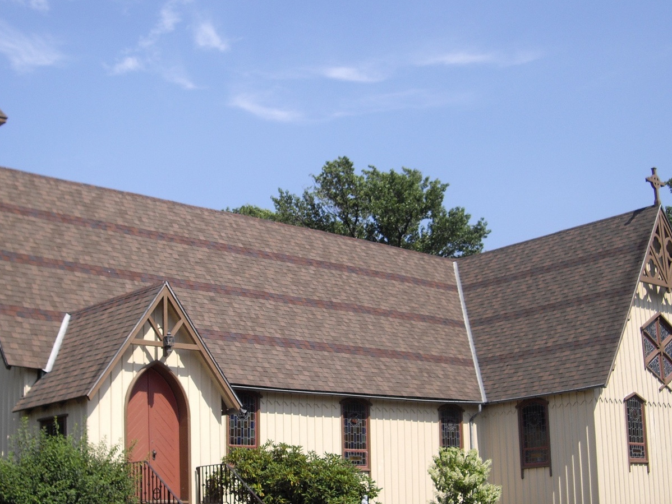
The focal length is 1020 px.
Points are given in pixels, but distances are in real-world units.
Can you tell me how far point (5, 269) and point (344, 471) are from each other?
8.82m

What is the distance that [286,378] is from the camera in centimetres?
2424

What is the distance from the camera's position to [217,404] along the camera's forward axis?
820 inches

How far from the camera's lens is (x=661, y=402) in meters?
28.8

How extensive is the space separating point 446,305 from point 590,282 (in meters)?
4.73

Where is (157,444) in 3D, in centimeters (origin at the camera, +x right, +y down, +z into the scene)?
(-353, 383, 1993)

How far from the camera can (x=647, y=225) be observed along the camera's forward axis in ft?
98.6

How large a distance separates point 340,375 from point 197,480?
254 inches

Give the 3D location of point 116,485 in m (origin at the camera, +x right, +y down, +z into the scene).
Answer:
(-3.55, 3.79, 16.18)

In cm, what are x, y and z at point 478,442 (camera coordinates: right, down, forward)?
(402, 541, 2904)

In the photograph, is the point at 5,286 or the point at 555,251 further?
the point at 555,251

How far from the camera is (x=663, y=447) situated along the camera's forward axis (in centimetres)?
2849

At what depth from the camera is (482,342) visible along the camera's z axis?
102 ft

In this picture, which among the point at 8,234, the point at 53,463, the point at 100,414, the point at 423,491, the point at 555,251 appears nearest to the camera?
the point at 53,463

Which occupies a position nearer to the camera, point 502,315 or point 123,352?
point 123,352

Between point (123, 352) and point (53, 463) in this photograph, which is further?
point (123, 352)

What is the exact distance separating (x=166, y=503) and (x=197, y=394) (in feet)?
9.16

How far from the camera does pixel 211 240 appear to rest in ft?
90.9

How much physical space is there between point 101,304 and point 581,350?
13543 millimetres

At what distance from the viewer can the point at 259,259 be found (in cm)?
2845

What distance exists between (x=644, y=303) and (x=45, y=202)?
16758 mm

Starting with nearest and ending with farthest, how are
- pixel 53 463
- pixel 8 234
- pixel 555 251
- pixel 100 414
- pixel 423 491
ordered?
pixel 53 463, pixel 100 414, pixel 8 234, pixel 423 491, pixel 555 251

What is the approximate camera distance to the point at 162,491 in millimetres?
18640
